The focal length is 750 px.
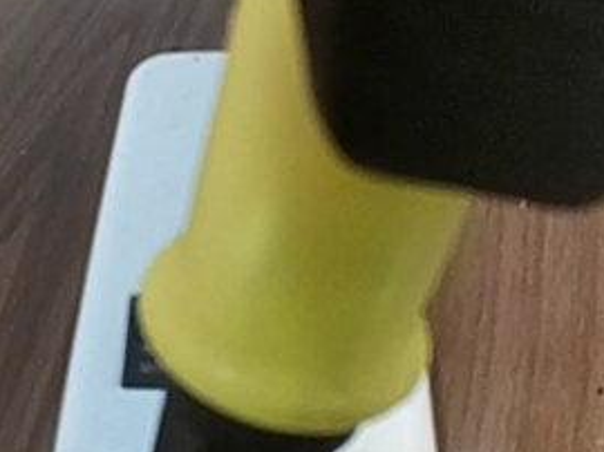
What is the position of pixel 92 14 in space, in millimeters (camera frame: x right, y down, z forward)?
(-76, -78, 261)

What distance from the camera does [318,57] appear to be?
3.0 cm

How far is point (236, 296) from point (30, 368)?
142 mm

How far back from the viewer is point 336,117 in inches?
1.20

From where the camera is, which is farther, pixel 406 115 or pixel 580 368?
pixel 580 368

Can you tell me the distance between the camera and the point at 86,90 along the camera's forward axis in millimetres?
231

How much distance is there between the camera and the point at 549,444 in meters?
0.13

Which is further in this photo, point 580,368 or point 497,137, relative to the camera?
point 580,368

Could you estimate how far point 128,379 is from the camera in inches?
4.07

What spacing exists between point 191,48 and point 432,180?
21.3 cm

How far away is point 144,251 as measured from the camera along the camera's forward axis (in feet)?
0.39

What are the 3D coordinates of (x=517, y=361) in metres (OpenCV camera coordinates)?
(0.043, 0.027, 0.144)

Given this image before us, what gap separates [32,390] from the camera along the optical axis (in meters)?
0.16

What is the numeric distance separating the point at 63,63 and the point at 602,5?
0.790 feet

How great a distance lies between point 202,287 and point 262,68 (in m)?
0.01

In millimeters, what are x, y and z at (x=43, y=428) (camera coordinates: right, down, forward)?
(-56, 45, 154)

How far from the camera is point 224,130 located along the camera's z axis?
0.04 m

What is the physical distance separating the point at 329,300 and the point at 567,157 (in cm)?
1.4

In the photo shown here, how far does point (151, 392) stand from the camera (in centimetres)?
10.2

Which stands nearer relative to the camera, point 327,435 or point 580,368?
point 327,435

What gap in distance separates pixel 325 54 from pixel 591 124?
0.01m
